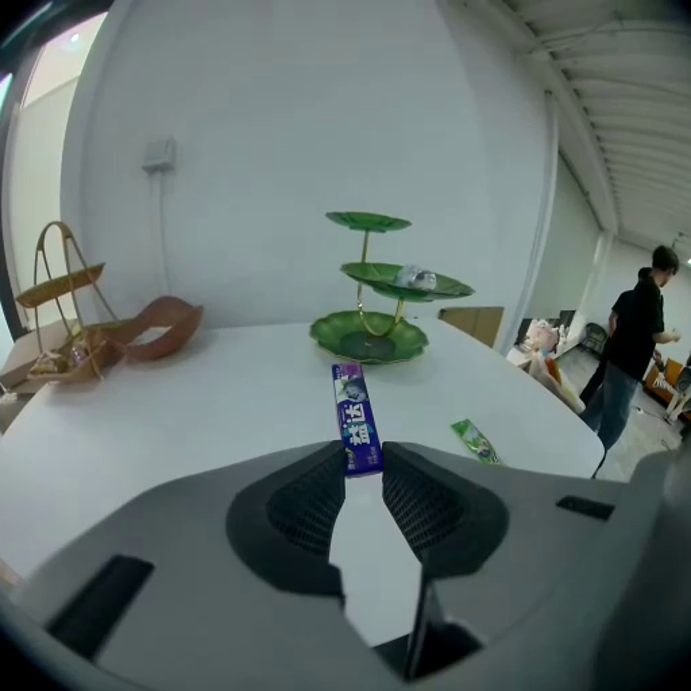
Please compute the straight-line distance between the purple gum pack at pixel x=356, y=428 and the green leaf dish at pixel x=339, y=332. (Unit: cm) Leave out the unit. 36.6
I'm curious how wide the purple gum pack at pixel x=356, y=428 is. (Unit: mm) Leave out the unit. 21
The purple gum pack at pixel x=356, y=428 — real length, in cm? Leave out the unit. 7.2
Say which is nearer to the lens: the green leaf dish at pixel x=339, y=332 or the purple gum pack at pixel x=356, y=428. purple gum pack
